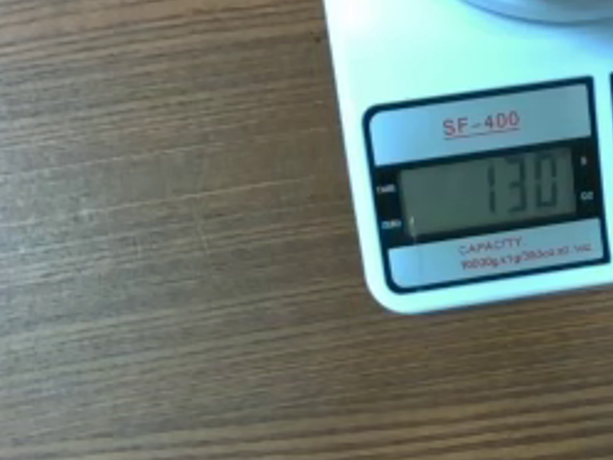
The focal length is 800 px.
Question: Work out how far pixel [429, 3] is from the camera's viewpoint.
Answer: 23.2 centimetres

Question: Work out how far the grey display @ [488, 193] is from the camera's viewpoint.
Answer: 23.3 centimetres

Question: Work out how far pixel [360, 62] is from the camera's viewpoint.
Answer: 23.4 centimetres

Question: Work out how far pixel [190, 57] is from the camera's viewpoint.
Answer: 26.2 centimetres

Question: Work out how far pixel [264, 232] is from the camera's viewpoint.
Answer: 25.9 centimetres

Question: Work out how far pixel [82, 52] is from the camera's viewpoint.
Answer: 26.5 centimetres

